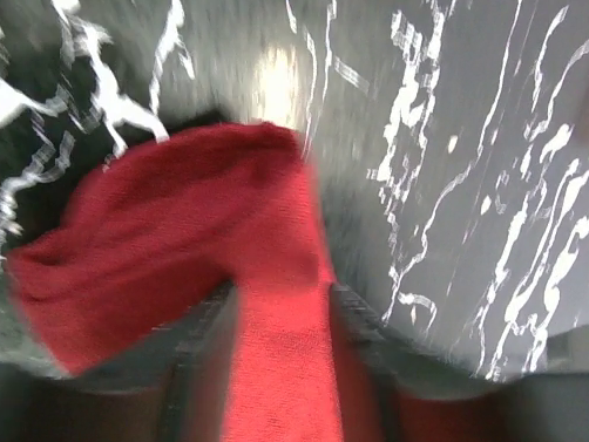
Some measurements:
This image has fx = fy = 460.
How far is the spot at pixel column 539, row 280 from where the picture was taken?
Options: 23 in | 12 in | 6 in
12 in
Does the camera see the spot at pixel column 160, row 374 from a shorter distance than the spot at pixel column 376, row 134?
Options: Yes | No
Yes
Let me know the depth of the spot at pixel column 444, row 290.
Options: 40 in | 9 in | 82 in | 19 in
9 in
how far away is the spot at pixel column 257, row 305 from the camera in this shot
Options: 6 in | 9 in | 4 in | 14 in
6 in
